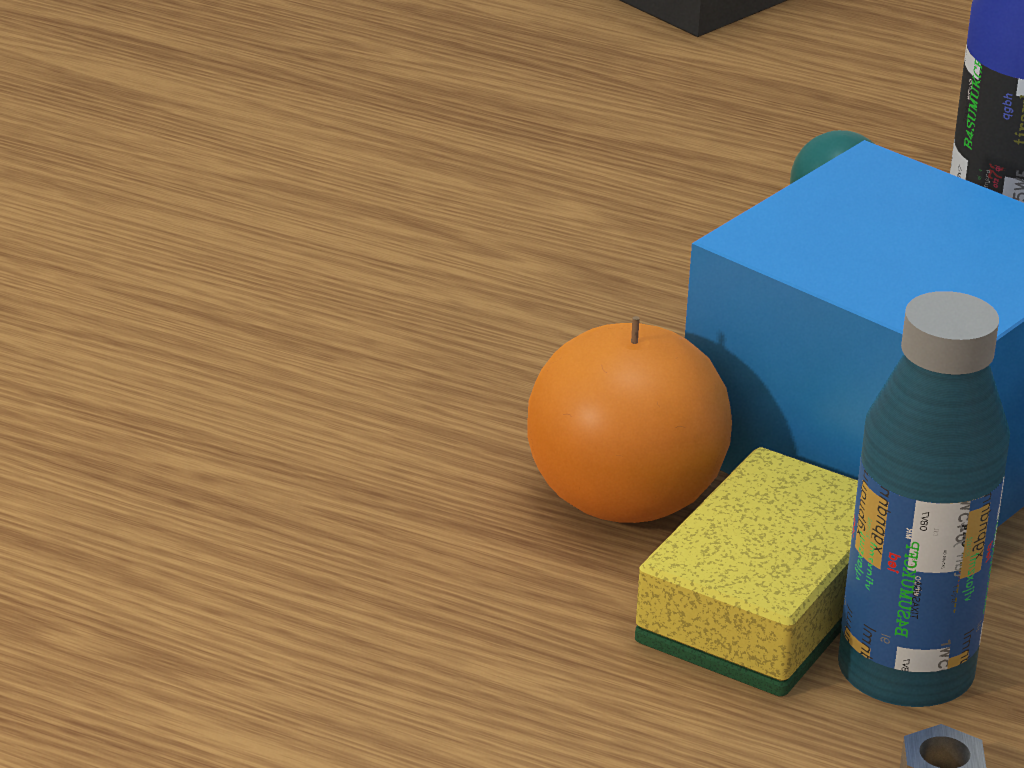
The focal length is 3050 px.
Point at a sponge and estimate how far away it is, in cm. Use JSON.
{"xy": [754, 574], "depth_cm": 103.8}
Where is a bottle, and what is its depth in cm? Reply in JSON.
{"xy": [927, 509], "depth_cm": 99.0}
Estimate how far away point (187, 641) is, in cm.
105.0
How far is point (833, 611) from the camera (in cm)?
105.1
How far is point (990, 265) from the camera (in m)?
1.10
